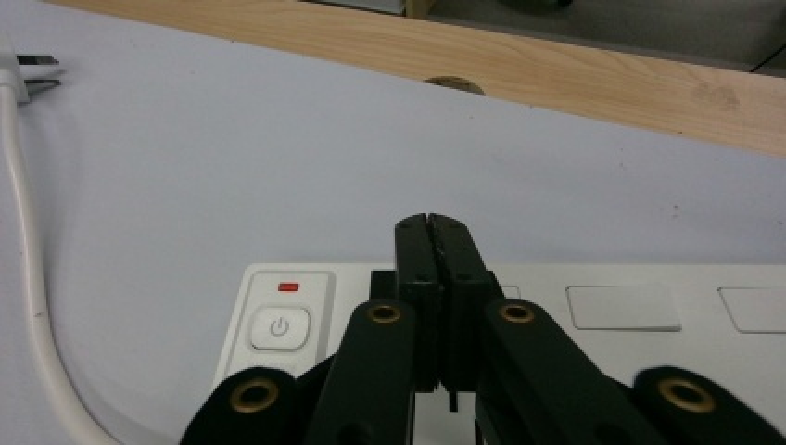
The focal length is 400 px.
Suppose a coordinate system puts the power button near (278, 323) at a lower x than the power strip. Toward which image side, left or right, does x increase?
right
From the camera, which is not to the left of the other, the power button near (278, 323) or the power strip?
the power strip
